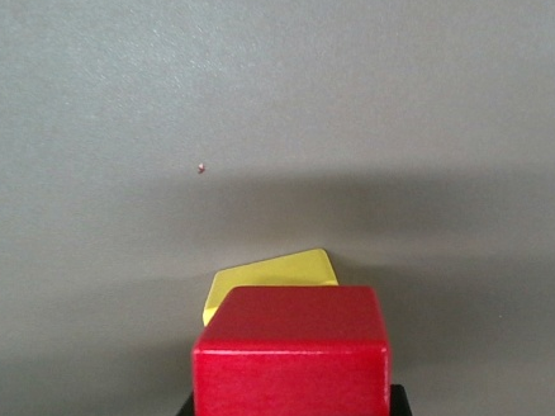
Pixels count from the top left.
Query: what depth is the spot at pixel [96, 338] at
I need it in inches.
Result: 9.1in
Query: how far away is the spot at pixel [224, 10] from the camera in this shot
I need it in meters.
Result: 0.206m
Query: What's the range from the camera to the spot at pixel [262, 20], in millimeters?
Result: 207mm
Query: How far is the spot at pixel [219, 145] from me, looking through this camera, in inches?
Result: 8.5in
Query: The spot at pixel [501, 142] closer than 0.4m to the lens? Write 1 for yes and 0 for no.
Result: 1
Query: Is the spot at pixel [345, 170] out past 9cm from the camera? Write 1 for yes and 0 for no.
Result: 1
